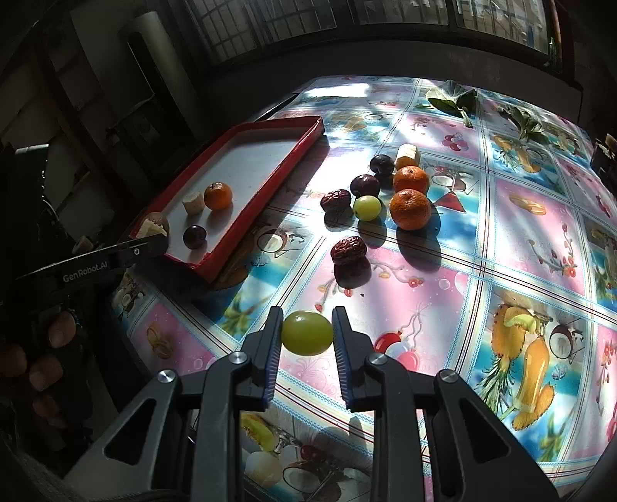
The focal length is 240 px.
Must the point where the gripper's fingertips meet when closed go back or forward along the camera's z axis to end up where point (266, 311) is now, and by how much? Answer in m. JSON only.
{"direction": "forward", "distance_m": 0.058}

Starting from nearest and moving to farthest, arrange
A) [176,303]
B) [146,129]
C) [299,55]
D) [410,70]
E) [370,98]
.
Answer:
[176,303], [370,98], [410,70], [299,55], [146,129]

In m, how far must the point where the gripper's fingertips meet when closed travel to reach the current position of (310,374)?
0.05

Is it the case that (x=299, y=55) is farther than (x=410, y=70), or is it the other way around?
(x=299, y=55)

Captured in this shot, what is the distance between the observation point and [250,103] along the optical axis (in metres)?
1.52

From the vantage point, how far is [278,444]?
0.12m

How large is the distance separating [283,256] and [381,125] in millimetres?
273

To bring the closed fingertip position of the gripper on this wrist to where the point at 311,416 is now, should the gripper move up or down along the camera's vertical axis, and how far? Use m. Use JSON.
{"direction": "down", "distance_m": 0.068}

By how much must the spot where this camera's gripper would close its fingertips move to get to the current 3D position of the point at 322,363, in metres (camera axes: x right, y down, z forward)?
(0.011, 0.038, 0.022)

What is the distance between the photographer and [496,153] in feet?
0.74

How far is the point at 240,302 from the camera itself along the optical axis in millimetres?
199

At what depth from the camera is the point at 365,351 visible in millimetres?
82

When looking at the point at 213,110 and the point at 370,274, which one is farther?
the point at 213,110

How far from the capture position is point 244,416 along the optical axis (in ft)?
0.44

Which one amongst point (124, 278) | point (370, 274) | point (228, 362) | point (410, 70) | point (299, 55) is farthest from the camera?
point (299, 55)

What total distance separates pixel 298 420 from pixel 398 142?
0.33 meters

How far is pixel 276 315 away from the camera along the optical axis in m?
0.11

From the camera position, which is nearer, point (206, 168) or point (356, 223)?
point (356, 223)

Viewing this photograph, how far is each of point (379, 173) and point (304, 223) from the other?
10.5 cm

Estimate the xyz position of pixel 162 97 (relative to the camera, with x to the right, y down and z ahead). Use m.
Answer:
(-1.070, -1.172, 1.243)

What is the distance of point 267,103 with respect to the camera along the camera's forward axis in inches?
58.15

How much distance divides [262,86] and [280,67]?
0.21 meters

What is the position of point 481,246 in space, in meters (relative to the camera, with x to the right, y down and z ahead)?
(0.153, -0.007, 0.166)

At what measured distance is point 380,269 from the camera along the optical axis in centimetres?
18.3

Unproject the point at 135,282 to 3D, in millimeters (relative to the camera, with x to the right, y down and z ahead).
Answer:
(-230, 38, 260)

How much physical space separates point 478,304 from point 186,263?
9.78 inches

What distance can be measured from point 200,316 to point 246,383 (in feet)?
0.50
